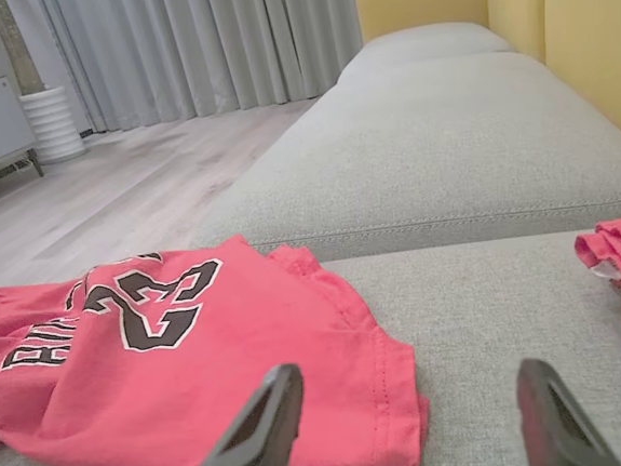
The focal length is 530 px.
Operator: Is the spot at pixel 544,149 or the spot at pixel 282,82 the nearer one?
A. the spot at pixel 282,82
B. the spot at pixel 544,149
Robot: B
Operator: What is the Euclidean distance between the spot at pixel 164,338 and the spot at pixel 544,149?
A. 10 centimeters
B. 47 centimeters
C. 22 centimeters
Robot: B
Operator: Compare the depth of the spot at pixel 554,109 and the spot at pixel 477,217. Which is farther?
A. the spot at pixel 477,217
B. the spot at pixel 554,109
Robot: B
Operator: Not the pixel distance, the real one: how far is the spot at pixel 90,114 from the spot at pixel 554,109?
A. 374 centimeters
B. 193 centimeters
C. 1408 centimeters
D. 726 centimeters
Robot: A
